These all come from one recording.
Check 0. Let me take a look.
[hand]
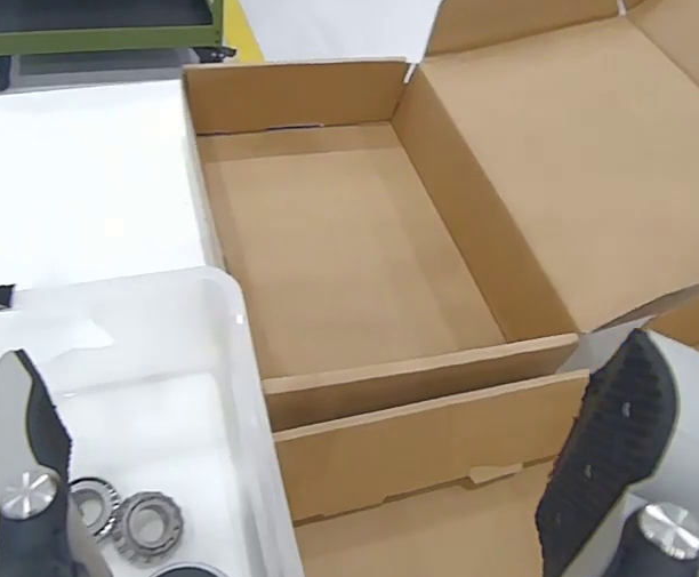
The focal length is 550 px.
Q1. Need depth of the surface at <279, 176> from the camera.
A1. 49.0 centimetres

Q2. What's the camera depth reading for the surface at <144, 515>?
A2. 29.6 centimetres

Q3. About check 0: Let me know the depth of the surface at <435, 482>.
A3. 33.1 centimetres

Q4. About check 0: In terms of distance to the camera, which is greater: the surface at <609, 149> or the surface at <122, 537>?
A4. The surface at <609, 149>

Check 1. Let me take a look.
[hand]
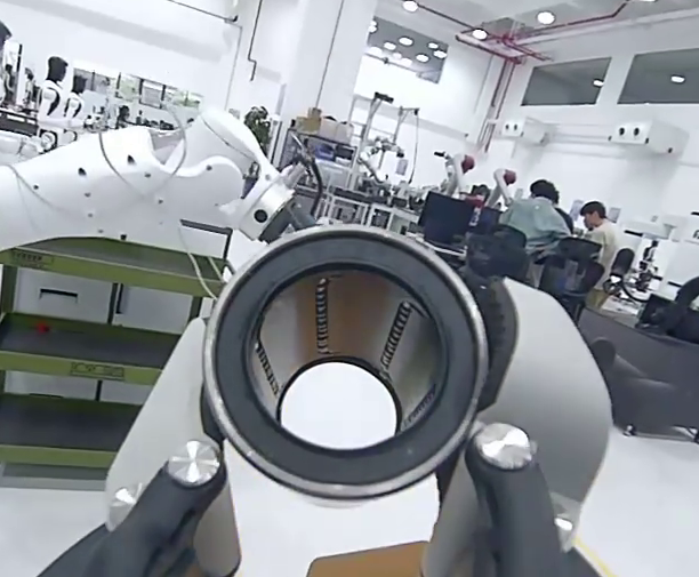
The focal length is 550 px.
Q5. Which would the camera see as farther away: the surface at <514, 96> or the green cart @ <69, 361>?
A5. The surface at <514, 96>

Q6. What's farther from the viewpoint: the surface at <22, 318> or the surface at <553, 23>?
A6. The surface at <553, 23>

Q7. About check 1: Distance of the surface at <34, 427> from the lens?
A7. 173.9 centimetres

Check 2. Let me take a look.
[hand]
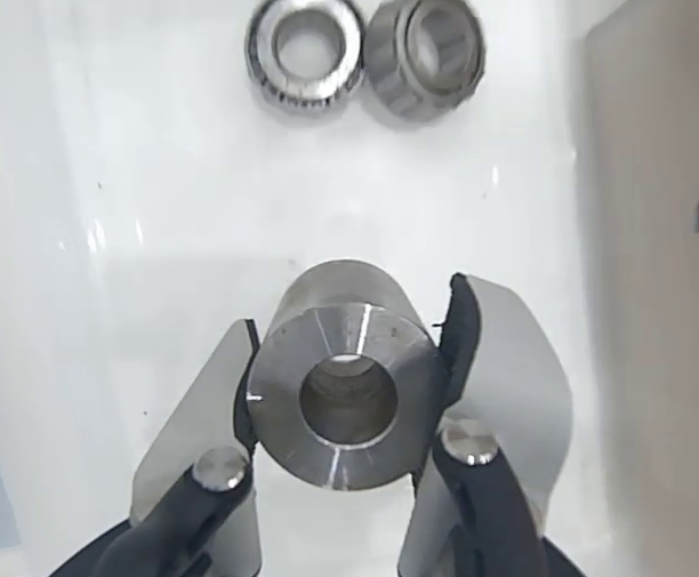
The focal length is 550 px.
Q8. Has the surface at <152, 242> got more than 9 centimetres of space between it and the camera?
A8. Yep

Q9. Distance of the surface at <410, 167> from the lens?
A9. 18.9 centimetres

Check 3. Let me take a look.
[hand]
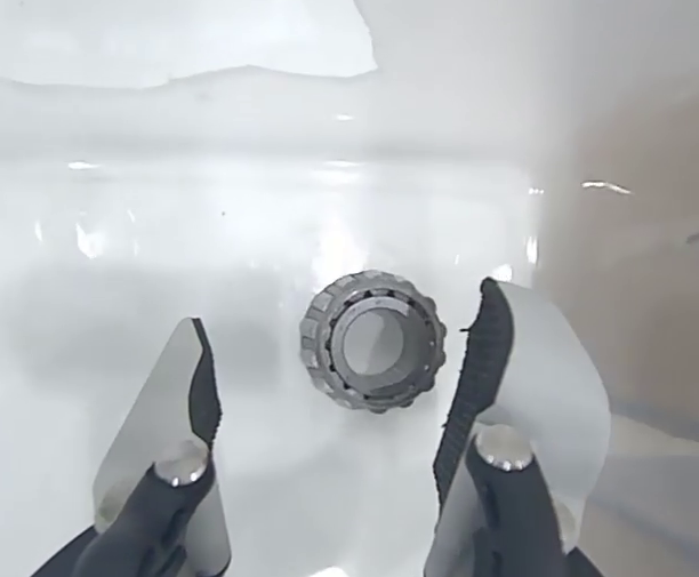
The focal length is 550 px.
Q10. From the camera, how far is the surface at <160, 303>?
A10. 15.1 centimetres

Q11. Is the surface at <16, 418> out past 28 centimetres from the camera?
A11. Nope

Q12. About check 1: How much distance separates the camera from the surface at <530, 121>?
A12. 724.1 centimetres

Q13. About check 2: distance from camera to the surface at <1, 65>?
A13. 17.7 centimetres

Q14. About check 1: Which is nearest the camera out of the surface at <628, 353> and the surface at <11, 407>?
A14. The surface at <11, 407>

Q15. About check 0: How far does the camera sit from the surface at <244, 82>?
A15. 48.3 centimetres

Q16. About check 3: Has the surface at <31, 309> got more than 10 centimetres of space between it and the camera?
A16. Yep

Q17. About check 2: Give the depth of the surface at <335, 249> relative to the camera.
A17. 18.9 centimetres

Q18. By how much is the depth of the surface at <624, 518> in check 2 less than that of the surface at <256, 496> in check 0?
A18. 9.4 centimetres

